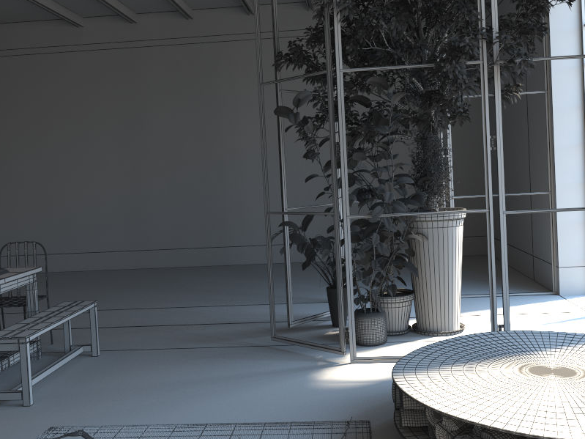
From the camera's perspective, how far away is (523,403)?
303 cm

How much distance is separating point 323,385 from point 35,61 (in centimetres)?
888

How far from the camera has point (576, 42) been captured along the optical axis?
6.96 m

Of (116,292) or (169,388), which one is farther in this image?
(116,292)

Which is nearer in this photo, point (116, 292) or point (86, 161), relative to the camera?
point (116, 292)

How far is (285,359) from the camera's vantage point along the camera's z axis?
527 centimetres

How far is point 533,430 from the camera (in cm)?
275

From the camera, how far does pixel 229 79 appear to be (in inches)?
427

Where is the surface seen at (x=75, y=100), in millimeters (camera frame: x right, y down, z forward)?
(-3712, -2033, 11095)

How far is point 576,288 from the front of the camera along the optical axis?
23.5ft

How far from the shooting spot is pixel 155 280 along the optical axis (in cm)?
981

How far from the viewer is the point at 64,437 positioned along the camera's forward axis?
307 centimetres

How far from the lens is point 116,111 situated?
36.2ft

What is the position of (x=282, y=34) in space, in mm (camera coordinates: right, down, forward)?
(-158, -3070, 10700)

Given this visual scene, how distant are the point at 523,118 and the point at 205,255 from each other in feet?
18.4

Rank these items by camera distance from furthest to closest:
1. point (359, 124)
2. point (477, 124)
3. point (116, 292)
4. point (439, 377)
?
point (477, 124)
point (116, 292)
point (359, 124)
point (439, 377)

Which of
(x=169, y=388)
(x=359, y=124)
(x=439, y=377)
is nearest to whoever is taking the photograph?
(x=439, y=377)

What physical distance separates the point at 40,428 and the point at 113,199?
7.43 meters

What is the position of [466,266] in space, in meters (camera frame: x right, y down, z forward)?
(2.57, 0.69, 9.59)

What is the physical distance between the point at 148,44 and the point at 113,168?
2.20m

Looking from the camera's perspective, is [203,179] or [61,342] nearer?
[61,342]

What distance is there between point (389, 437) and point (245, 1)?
7.79 meters

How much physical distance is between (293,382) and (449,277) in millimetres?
1822
